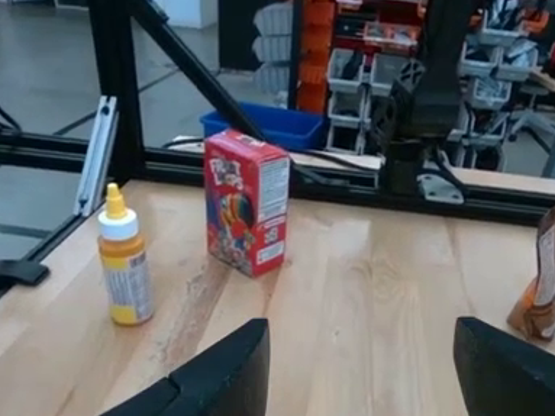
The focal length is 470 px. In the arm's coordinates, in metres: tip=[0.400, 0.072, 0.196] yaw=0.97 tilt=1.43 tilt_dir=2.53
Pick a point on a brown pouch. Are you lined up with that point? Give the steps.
Brown pouch: pixel (533, 316)
Spot straight below the gripper: below the image
Offset right in the image ≈ 0.184 m
Offset up in the image ≈ 0.240 m
Image right, in the arm's axes = (cos(yaw), sin(yaw)) = (cos(0.97), sin(0.97)) = (0.565, 0.825)
Image up, in the arm's axes = (-sin(yaw), cos(yaw)) = (-0.825, 0.565)
Move = offset right * image right + offset up * image up = 0.184 * (0.565, 0.825) + 0.240 * (-0.825, 0.565) = (-0.094, 0.287) m
New position = tip + move = (0.400, 0.072) + (-0.094, 0.287) = (0.306, 0.359) m
Distance to move = sqrt((-0.094)^2 + 0.287^2) = 0.302 m
Lined up (within 0.02 m)? 0.302 >= 0.02, so no
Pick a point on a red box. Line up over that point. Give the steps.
Red box: pixel (247, 165)
Spot straight below the gripper: below the image
Offset right in the image ≈ -0.068 m
Offset up in the image ≈ 0.310 m
Image right, in the arm's axes = (cos(yaw), sin(yaw)) = (cos(0.97), sin(0.97)) = (0.565, 0.825)
Image up, in the arm's axes = (-sin(yaw), cos(yaw)) = (-0.825, 0.565)
Move = offset right * image right + offset up * image up = -0.068 * (0.565, 0.825) + 0.310 * (-0.825, 0.565) = (-0.294, 0.119) m
New position = tip + move = (0.400, 0.072) + (-0.294, 0.119) = (0.106, 0.191) m
Distance to move = sqrt((-0.294)^2 + 0.119^2) = 0.317 m
Lined up already (within 0.02 m)? 0.317 >= 0.02, so no
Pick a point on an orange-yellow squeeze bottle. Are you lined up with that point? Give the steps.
Orange-yellow squeeze bottle: pixel (120, 244)
Spot straight below the gripper: below the image
Offset right in the image ≈ -0.152 m
Offset up in the image ≈ 0.225 m
Image right, in the arm's axes = (cos(yaw), sin(yaw)) = (cos(0.97), sin(0.97)) = (0.565, 0.825)
Image up, in the arm's axes = (-sin(yaw), cos(yaw)) = (-0.825, 0.565)
Move = offset right * image right + offset up * image up = -0.152 * (0.565, 0.825) + 0.225 * (-0.825, 0.565) = (-0.272, 0.002) m
New position = tip + move = (0.400, 0.072) + (-0.272, 0.002) = (0.128, 0.074) m
Distance to move = sqrt((-0.272)^2 + 0.002^2) = 0.272 m
Lined up (within 0.02 m)? 0.272 >= 0.02, so no
